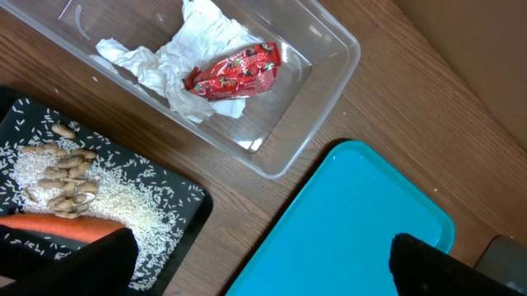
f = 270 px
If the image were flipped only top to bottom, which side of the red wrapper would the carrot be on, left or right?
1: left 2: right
1
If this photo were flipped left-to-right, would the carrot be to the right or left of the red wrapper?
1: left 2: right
2
